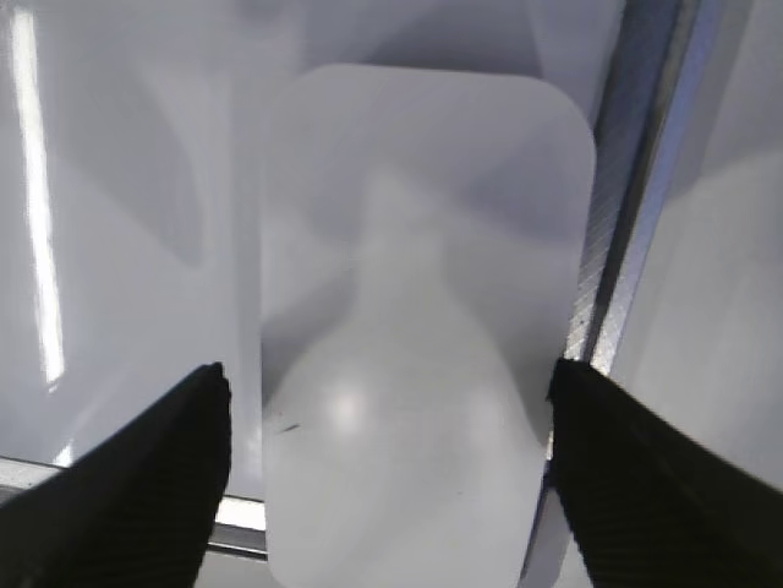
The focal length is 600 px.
Q: Figure out the distance from the fingertips to the eraser at (x=422, y=332).
Options: 27 mm | 15 mm | 49 mm
A: 15 mm
